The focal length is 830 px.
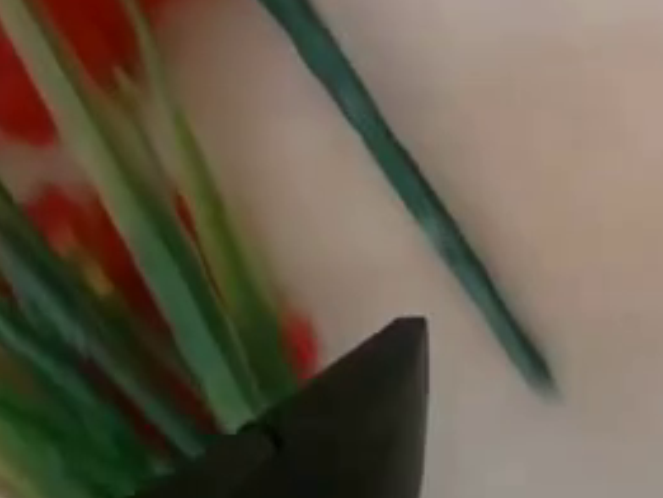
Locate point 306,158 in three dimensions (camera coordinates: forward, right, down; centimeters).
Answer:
(14.1, -0.4, -1.5)

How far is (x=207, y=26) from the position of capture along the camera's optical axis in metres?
0.14

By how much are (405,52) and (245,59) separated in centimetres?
2.6

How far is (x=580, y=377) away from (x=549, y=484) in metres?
0.02

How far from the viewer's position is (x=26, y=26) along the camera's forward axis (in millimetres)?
130

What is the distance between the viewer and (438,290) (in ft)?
0.47

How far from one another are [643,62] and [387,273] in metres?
0.06

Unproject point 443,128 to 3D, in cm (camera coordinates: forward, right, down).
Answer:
(13.8, 1.9, -2.0)

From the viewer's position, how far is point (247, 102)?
0.14 meters

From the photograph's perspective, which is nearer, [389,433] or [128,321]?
[389,433]

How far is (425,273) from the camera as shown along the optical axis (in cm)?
14.3

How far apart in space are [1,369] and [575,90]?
0.11 meters

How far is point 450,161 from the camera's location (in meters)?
0.14

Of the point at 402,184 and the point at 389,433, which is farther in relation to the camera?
the point at 402,184

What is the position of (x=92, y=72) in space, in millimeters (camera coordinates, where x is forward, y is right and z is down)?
(135, -37, -28)

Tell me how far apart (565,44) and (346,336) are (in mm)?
63

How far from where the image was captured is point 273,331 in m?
0.14

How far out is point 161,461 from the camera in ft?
0.47

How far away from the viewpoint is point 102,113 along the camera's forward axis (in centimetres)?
13.5

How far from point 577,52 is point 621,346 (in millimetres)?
53
